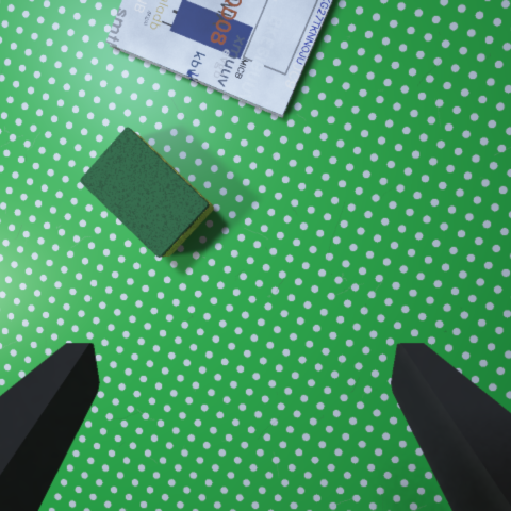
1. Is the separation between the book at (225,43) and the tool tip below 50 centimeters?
yes
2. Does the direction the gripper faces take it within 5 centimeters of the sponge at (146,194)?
no
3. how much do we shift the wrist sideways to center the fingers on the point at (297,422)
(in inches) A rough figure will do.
For the point at (297,422): 2 inches to the right.
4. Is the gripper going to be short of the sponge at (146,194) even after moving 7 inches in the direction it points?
yes
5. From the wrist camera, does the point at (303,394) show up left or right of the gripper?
That's right.
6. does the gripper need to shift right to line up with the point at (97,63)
no
